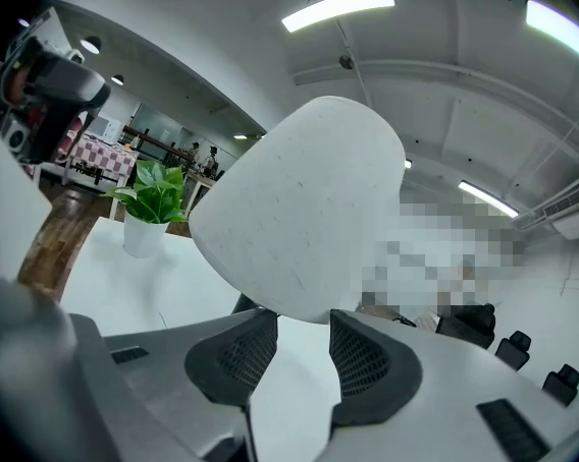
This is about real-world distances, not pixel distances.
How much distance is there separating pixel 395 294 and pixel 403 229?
164.2 centimetres

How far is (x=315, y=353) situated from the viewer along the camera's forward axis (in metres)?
0.328

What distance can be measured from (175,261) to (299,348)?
0.396 meters

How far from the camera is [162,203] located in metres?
0.288

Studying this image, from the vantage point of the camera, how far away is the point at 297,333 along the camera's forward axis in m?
0.374

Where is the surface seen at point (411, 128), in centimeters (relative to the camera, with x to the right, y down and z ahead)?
(223.1, -196.2, 207.3)

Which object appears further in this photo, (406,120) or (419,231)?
(419,231)

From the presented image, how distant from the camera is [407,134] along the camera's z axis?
2.258m

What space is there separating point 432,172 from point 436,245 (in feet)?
5.611

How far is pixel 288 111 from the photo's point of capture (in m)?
2.886

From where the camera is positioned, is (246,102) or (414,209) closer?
(246,102)

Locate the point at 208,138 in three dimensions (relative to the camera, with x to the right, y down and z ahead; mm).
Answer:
(-3431, -3828, 5601)

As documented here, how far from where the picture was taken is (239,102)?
7.321 feet

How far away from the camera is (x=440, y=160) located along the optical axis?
1961mm

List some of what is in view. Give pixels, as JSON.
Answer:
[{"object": "pale shade", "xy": [302, 215]}]

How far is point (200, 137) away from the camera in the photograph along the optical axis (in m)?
5.428

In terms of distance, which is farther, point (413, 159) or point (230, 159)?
point (230, 159)

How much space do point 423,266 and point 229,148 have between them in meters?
8.038
